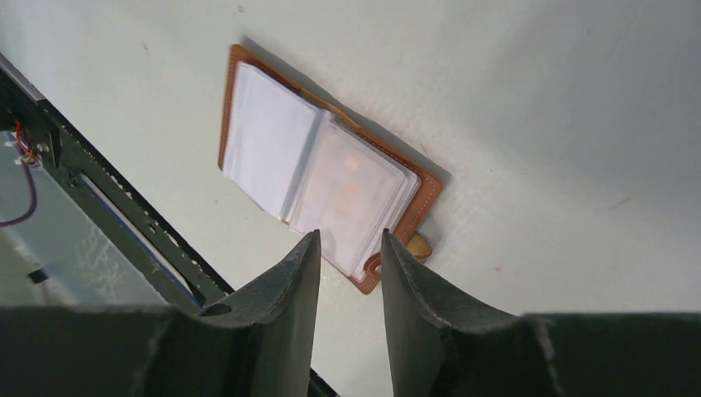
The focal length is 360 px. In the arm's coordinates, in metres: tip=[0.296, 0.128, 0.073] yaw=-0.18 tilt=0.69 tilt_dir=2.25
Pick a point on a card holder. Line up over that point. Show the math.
Card holder: at (429, 189)
Going straight down, the gripper lands at: (405, 190)
Error right in the picture ~ 0.012 m
Error up in the picture ~ 0.001 m
Picture right, in the arm's axes = (cos(yaw), sin(yaw)) = (cos(-0.18), sin(-0.18)) = (0.984, -0.179)
Picture up, in the arm's axes = (-sin(yaw), cos(yaw)) = (0.179, 0.984)
Move = error right * picture right + error up * picture up = 0.012 * (0.984, -0.179) + 0.001 * (0.179, 0.984) = (0.012, -0.001) m
Goal = tip + move = (0.296, 0.128) + (0.012, -0.001) = (0.308, 0.127) m
Length of the move = sqrt(0.012**2 + (-0.001)**2) = 0.012 m
Already lined up (within 0.02 m)? 0.012 < 0.02, so yes
